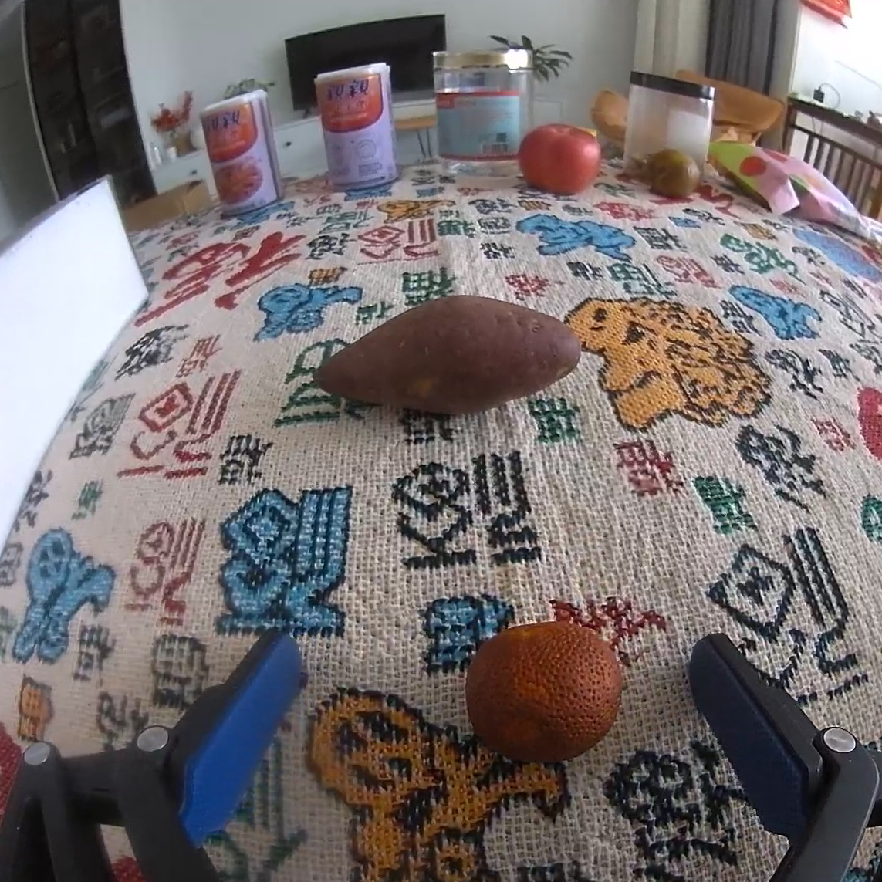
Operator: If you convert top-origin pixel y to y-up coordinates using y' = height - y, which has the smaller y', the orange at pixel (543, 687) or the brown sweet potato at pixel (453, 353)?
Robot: The orange
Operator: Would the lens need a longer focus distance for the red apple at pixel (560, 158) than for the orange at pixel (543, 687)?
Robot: Yes
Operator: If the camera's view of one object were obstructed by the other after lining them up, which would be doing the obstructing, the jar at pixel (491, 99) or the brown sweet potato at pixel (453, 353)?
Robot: The brown sweet potato
